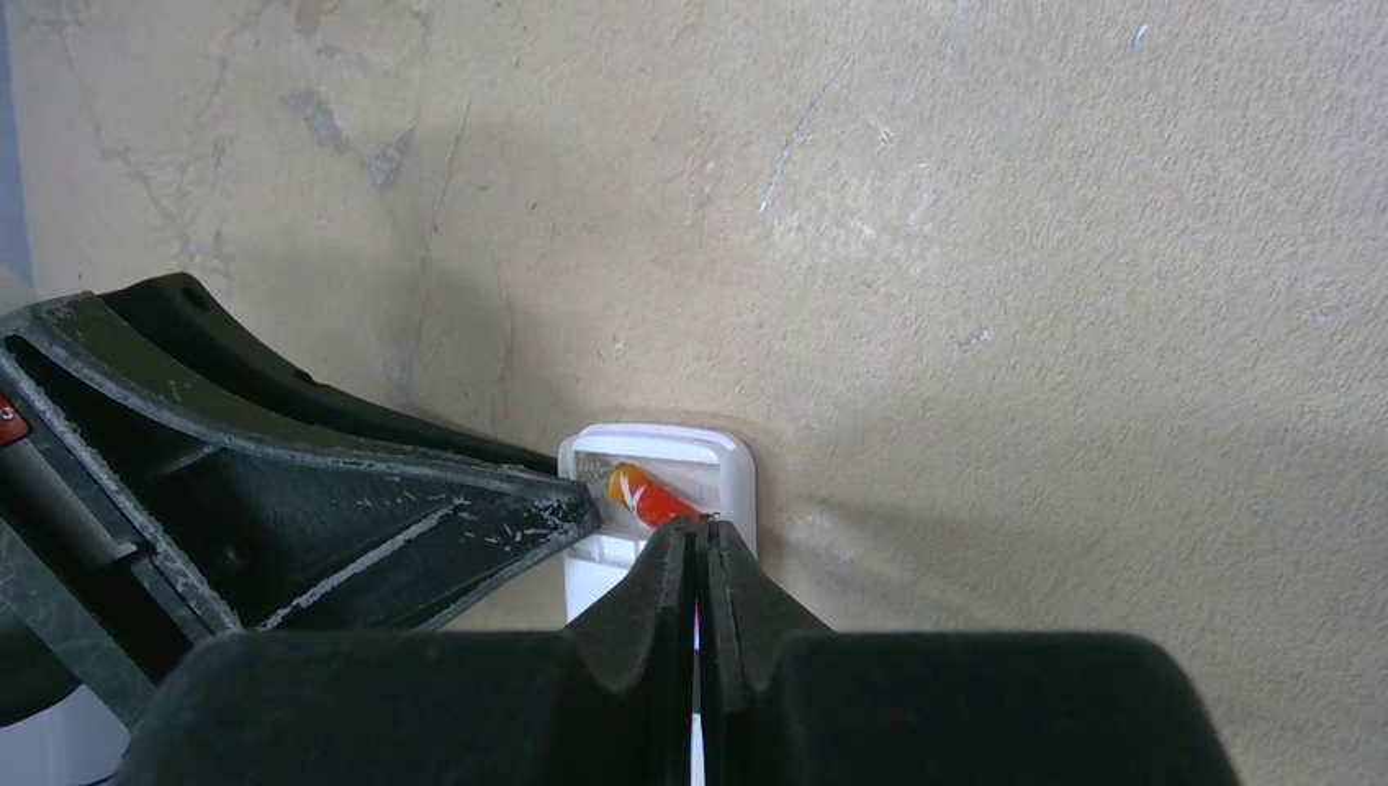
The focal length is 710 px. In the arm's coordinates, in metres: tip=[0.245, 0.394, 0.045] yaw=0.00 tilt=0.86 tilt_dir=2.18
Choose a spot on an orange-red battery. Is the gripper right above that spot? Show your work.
Orange-red battery: at (639, 492)
Going straight down, the gripper lands at: (765, 497)
Error right in the image: about -0.028 m
Error up in the image: about 0.000 m
Image right, in the arm's axes = (cos(yaw), sin(yaw)) = (cos(0.00), sin(0.00)) = (1.000, 0.000)
Image up, in the arm's axes = (-sin(yaw), cos(yaw)) = (0.000, 1.000)
Move = error right * image right + error up * image up = -0.028 * (1.000, 0.000) + 0.000 * (0.000, 1.000) = (-0.028, 0.000) m
New position = tip + move = (0.245, 0.394) + (-0.028, 0.000) = (0.217, 0.394) m
Length of the move = sqrt((-0.028)^2 + 0.000^2) = 0.028 m
Lined up (within 0.02 m)? 0.028 >= 0.02, so no
